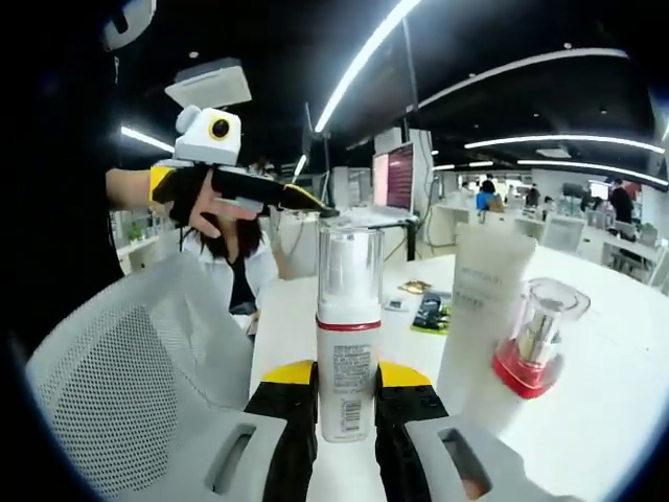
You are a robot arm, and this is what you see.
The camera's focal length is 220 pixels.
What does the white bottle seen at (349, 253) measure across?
2.6 centimetres
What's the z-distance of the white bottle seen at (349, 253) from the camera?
8.5 centimetres
